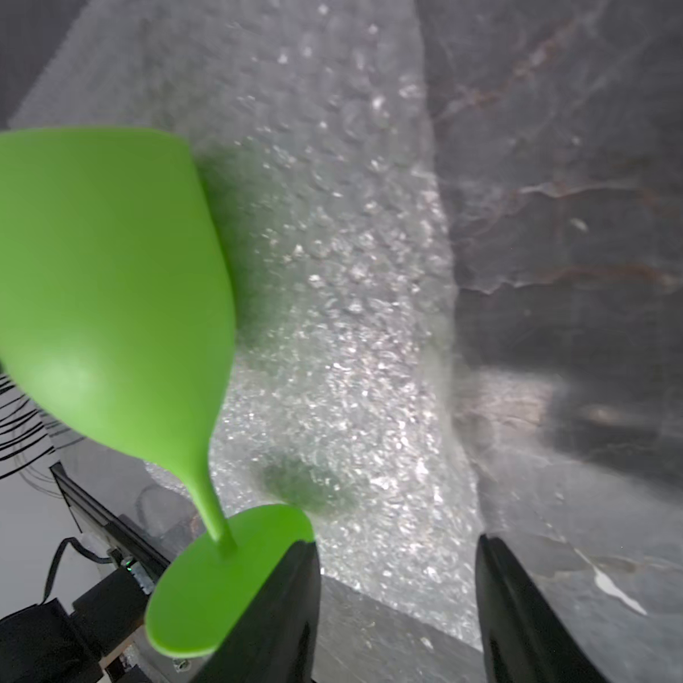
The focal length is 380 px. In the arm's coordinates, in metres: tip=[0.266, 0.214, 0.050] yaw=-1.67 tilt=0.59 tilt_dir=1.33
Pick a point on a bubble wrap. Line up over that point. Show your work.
Bubble wrap: pixel (287, 83)
Where the gripper would land: (470, 458)
Error right in the picture ≈ -0.068 m
Error up in the picture ≈ 0.108 m
Picture right, in the arm's axes = (cos(yaw), sin(yaw)) = (cos(-1.67), sin(-1.67)) = (-0.099, -0.995)
Picture up, in the arm's axes = (-sin(yaw), cos(yaw)) = (0.995, -0.099)
Move = error right · picture right + error up · picture up = -0.068 · (-0.099, -0.995) + 0.108 · (0.995, -0.099) = (0.114, 0.057) m
Goal = tip + move = (0.266, 0.214) + (0.114, 0.057) = (0.380, 0.271) m
Length of the move = √(0.114² + 0.057²) = 0.127 m
Lined up before the move (within 0.02 m)? 0.127 ≥ 0.02, so no
